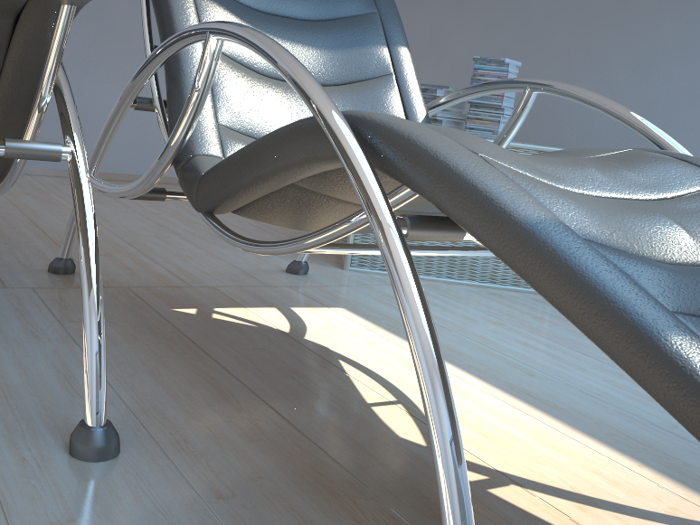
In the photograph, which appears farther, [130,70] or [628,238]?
[130,70]

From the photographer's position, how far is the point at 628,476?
54.8 inches

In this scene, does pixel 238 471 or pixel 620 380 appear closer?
pixel 238 471

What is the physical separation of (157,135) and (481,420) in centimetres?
336

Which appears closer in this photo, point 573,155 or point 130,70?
point 573,155

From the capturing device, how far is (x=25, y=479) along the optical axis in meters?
1.09

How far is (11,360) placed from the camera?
4.96 feet

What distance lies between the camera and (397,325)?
2.16m

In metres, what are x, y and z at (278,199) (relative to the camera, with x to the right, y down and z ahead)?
(-0.13, -0.12, 1.45)

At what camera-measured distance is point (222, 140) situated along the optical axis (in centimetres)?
164

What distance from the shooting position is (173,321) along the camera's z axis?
191 centimetres

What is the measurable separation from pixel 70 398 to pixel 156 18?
856 millimetres

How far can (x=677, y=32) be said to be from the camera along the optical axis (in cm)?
311

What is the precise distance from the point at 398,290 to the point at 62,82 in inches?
32.4

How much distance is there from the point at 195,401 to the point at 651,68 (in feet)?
8.26

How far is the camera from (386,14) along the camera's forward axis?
2.09 metres

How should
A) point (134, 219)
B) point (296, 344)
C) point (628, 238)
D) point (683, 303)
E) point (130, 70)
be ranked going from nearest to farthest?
point (683, 303) → point (628, 238) → point (296, 344) → point (134, 219) → point (130, 70)

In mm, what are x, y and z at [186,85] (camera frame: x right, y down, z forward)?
(-339, -368, 1640)

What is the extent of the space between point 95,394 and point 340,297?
125 cm

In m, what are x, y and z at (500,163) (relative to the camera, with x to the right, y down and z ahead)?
(0.19, -0.13, 1.01)

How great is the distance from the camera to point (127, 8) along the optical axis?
13.8 ft

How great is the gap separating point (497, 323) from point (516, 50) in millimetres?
1926

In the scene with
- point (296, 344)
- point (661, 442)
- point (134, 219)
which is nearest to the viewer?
point (661, 442)
